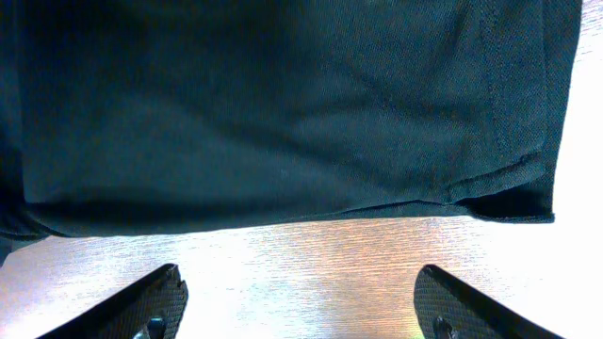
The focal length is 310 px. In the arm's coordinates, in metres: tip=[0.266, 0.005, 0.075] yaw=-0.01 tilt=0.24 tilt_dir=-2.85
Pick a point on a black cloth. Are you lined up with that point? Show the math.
Black cloth: pixel (205, 116)
Where the gripper would land: (334, 161)
Offset right in the picture ≈ -0.075 m
Offset up in the picture ≈ 0.018 m
Picture right, in the arm's axes = (cos(yaw), sin(yaw)) = (cos(-0.01), sin(-0.01)) = (1.000, -0.010)
Picture up, in the arm's axes = (-sin(yaw), cos(yaw)) = (0.010, 1.000)
Move = offset right × picture right + offset up × picture up = -0.075 × (1.000, -0.010) + 0.018 × (0.010, 1.000) = (-0.075, 0.019) m
New position = tip + move = (0.266, 0.005) + (-0.075, 0.019) = (0.191, 0.024) m
Distance to move = √((-0.075)² + 0.019²) = 0.077 m
Lined up (within 0.02 m)? 0.077 ≥ 0.02, so no
